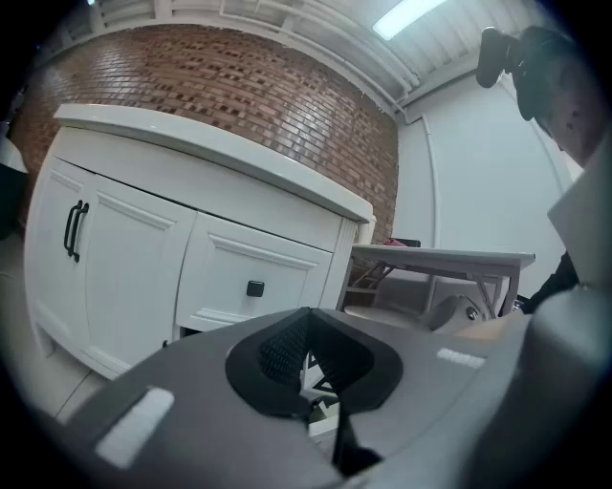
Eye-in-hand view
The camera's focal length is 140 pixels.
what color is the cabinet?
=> white
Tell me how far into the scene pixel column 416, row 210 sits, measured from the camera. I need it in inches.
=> 46.2 in
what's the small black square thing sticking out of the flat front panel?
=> a knob
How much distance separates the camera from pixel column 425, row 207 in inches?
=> 43.8 in
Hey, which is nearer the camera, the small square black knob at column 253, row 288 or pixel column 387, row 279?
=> the small square black knob at column 253, row 288
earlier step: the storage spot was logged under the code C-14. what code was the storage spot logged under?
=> C-14
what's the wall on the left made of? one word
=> brick
